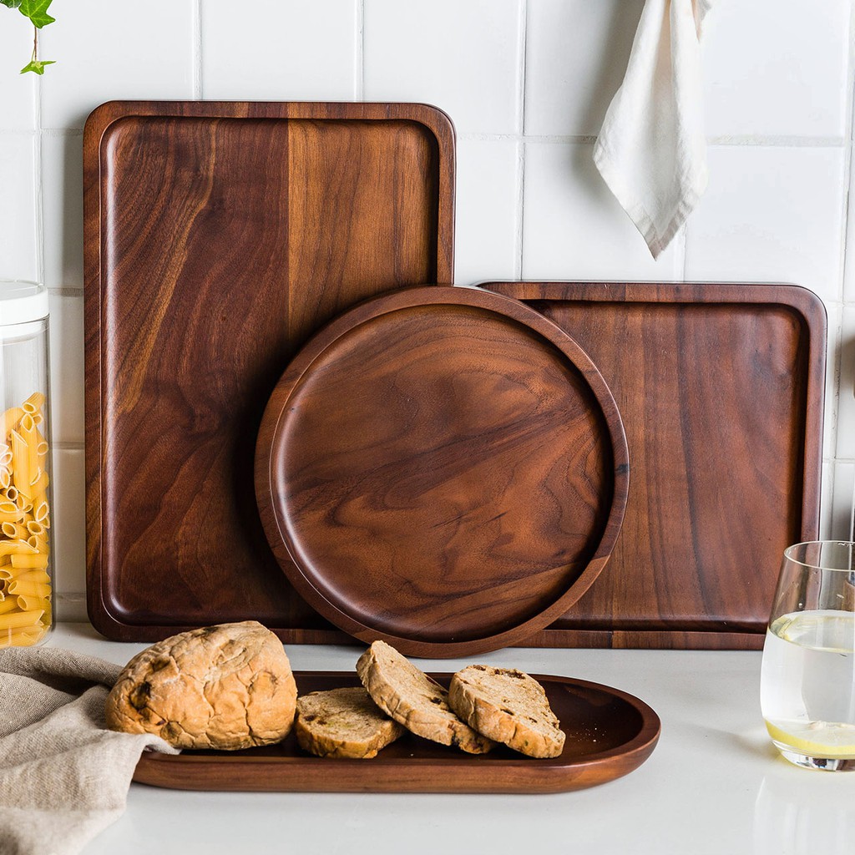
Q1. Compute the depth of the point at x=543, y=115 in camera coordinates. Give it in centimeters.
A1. 105 centimeters

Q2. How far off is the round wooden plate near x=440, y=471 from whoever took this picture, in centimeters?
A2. 105 centimeters

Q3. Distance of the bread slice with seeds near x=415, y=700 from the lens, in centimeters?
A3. 89 centimeters

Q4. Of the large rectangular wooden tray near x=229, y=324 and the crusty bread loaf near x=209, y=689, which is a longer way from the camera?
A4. the large rectangular wooden tray

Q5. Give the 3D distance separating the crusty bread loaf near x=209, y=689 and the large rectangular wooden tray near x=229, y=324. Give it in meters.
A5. 0.30 meters

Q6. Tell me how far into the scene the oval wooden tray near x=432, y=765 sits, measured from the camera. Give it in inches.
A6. 34 inches

